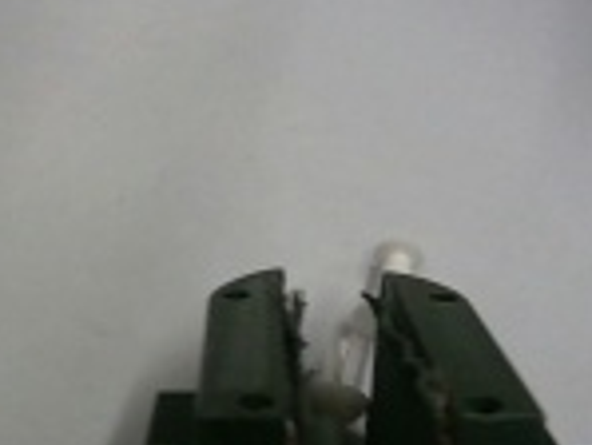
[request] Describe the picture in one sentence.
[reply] A blurry view shows two dark gripper jaws around a slim, clear and whitish object against a plain pale grey surface.
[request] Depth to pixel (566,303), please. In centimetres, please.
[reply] 12.5
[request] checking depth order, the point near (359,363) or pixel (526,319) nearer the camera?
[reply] point near (359,363)
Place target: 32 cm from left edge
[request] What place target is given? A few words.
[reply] 32 cm from left edge
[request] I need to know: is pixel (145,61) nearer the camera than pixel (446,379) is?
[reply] No
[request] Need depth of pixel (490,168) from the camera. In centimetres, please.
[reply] 13.8
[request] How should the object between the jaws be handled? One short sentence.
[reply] Close the jaws slowly and grip it gently, as it may be fragile.
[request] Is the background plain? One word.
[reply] Yes
